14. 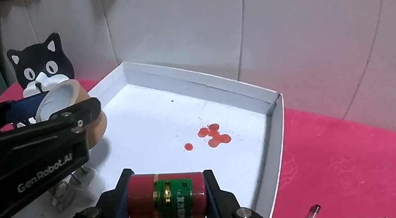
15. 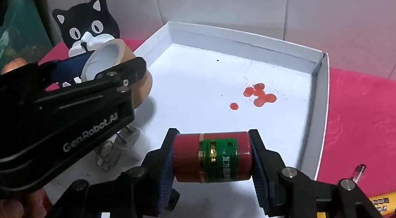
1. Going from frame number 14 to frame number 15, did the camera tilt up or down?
down
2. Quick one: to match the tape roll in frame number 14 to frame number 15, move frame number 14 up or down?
up
